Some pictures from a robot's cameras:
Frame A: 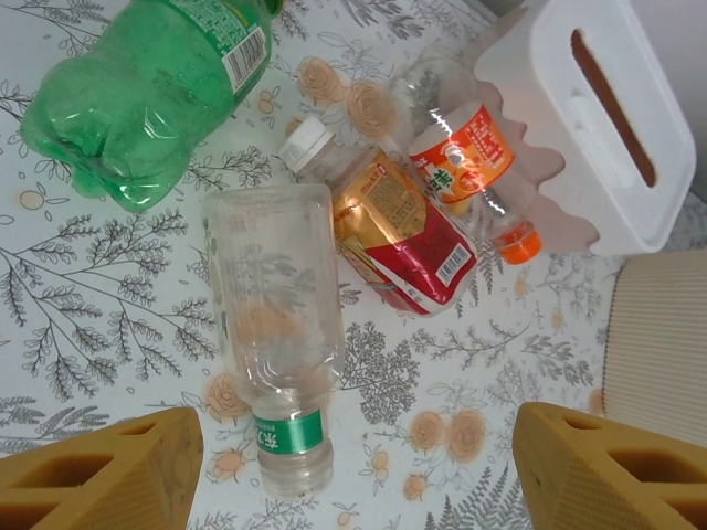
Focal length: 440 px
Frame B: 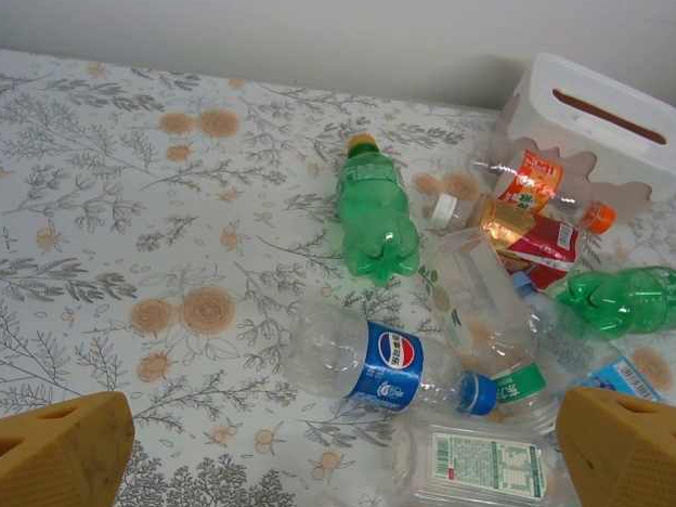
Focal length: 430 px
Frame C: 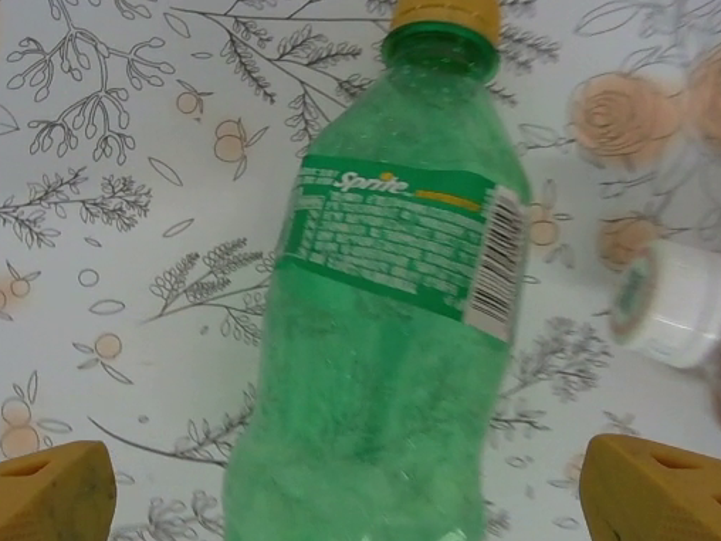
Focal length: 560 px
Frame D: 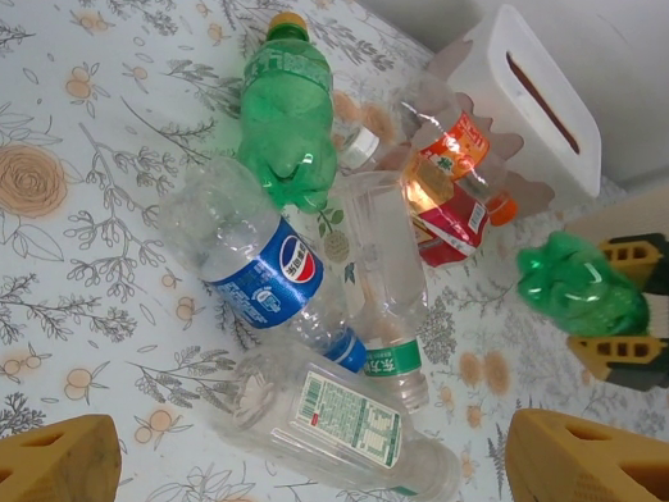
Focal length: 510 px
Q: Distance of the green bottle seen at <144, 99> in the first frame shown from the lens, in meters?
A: Estimated at 0.17 meters.
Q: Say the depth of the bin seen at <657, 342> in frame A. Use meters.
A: 0.39 meters from the camera.
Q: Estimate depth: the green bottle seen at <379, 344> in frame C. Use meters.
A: It's 0.11 meters away.
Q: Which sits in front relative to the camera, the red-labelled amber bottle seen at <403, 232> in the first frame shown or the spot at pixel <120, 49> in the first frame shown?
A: That's the spot at pixel <120, 49> in the first frame shown.
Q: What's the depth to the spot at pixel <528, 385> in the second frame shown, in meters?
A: It's 0.32 meters away.
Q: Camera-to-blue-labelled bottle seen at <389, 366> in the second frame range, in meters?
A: Close to 0.28 meters.
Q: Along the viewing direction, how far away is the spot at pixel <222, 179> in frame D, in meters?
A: About 0.25 meters from the camera.
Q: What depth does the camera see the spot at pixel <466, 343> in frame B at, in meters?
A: Around 0.33 meters.
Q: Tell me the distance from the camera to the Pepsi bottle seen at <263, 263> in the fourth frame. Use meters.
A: 0.26 meters from the camera.
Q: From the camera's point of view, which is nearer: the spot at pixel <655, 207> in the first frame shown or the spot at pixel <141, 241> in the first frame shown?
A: The spot at pixel <141, 241> in the first frame shown, it seems.
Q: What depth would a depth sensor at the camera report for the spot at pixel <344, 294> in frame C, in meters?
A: About 0.12 meters.
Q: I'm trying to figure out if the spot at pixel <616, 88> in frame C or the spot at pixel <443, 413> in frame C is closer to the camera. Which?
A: Should be the spot at pixel <443, 413> in frame C.
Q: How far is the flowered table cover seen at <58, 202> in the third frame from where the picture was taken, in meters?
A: I'd estimate 0.18 meters.
